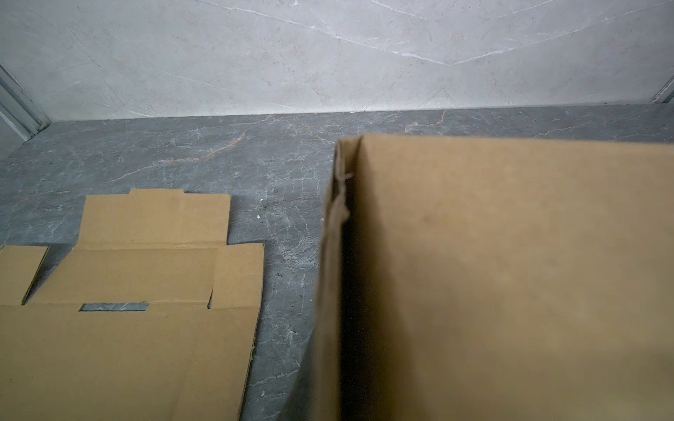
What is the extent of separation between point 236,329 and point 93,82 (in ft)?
1.601

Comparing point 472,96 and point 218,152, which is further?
point 472,96

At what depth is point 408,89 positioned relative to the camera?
1.402 ft

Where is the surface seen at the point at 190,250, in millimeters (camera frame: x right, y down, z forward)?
(-145, 48, 235)

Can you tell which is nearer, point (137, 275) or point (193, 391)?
point (193, 391)

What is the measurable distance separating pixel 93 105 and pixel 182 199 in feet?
1.203

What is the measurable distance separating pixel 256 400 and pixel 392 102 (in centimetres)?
43.8

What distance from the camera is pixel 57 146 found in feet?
1.182

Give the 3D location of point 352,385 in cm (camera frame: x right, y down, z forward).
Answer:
(0.4, 4.8, 6.4)

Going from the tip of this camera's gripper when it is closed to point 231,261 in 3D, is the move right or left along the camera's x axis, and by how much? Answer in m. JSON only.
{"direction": "left", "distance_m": 0.092}

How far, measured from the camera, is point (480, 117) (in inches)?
15.60

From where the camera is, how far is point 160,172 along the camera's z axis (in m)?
0.317

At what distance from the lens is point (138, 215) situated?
24.2cm

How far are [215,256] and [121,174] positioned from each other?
0.205 meters

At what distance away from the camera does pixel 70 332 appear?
0.618 ft

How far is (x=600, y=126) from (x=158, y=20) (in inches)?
27.44

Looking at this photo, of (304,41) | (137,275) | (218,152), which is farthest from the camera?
(304,41)

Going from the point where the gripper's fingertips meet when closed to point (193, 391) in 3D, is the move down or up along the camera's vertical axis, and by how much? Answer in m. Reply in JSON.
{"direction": "down", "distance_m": 0.072}

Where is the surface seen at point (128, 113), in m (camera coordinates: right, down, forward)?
(-0.383, -0.147, 0.433)

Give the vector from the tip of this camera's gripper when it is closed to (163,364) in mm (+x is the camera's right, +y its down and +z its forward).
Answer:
(-126, 63, 79)

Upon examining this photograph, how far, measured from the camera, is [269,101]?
43.0 centimetres

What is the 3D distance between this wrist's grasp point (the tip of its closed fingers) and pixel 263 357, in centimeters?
11.4

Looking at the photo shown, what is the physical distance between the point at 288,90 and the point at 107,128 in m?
0.303

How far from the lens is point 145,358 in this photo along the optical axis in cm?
17.5

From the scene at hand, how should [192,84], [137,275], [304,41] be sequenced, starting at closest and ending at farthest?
[137,275], [304,41], [192,84]

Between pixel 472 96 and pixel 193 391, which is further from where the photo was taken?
pixel 472 96

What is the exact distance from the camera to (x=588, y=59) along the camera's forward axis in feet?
1.335
